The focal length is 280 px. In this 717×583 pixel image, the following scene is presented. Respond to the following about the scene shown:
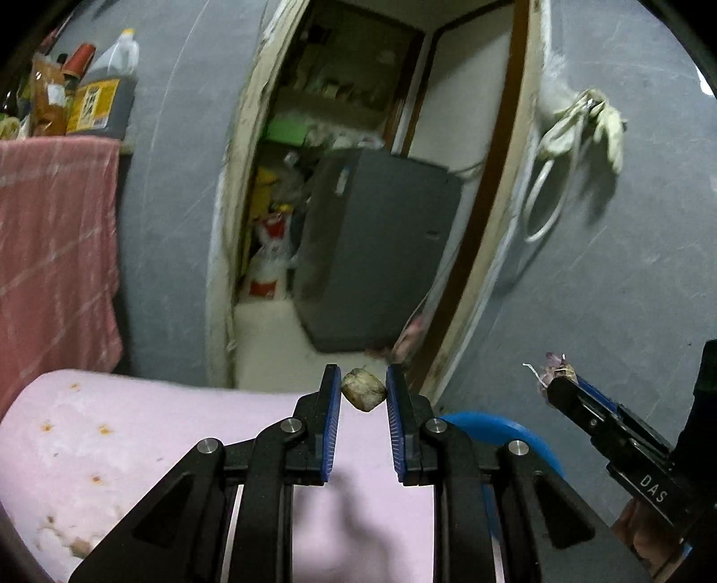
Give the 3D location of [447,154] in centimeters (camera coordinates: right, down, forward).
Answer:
(44.0, -74.6, 119.9)

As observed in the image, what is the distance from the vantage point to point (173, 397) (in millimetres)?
212

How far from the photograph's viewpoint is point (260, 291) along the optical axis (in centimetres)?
146.9

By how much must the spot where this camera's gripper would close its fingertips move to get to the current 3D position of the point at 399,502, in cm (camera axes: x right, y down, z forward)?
(3.2, 12.6, 4.7)

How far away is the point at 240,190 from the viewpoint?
49.0cm

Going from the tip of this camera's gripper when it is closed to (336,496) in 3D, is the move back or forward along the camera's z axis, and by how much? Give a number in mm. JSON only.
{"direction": "forward", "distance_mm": 44}

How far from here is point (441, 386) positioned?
0.946 meters

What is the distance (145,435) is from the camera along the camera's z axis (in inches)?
6.31

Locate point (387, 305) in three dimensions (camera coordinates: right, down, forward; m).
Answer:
(0.117, 0.017, 1.175)

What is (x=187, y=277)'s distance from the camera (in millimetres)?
501

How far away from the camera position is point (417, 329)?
1.206 m

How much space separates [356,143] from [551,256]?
57.69 inches

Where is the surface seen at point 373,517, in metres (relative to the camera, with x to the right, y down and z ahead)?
(0.010, 0.163, 0.161)

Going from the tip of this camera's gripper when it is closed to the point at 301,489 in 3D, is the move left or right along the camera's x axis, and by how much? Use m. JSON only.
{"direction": "left", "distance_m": 0.045}

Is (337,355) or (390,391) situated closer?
(390,391)

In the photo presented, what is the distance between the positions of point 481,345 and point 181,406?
91.7 cm

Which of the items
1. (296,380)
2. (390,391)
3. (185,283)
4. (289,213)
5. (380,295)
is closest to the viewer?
(390,391)

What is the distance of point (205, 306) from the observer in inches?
21.52

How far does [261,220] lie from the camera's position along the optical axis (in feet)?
4.470

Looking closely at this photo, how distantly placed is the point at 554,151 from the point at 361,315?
0.936 metres

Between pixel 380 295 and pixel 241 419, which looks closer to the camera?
pixel 241 419

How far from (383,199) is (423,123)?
0.911 meters

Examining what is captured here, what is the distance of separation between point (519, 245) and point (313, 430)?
872mm

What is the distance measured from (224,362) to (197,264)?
10.70 inches

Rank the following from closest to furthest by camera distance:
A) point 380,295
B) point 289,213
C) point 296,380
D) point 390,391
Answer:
point 390,391 < point 296,380 < point 380,295 < point 289,213

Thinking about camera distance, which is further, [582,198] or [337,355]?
[337,355]

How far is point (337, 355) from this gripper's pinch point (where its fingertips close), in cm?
110.3
